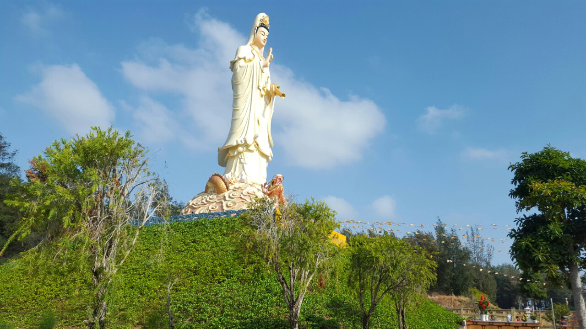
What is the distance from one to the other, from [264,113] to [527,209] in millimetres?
12378

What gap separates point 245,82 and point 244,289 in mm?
10952

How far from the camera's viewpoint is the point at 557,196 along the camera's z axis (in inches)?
348

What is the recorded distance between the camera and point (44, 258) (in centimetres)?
657

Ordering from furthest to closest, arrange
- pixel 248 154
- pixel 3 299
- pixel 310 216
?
pixel 248 154, pixel 3 299, pixel 310 216

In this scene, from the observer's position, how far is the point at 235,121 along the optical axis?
60.3ft

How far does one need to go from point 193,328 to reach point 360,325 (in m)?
3.90

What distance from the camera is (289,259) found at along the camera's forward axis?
8.00 meters

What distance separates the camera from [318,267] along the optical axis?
27.1 ft

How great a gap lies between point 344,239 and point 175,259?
5.86 m

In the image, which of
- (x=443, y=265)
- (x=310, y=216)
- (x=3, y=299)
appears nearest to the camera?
(x=310, y=216)

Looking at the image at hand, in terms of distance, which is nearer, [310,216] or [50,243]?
[50,243]

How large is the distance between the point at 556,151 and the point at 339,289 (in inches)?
256

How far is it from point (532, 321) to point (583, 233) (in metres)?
6.57

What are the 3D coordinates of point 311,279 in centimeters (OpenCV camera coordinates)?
(44, 268, 964)

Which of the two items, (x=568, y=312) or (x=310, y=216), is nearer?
(x=310, y=216)

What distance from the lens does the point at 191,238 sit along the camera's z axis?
533 inches

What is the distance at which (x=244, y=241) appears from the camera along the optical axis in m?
8.24

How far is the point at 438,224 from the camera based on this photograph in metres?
33.1

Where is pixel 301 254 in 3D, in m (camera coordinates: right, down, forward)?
(0.15, 1.71, 7.90)

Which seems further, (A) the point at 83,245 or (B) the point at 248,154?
(B) the point at 248,154

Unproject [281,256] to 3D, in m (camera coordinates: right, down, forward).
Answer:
(-0.22, 1.80, 8.10)

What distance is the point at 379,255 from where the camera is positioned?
8898mm
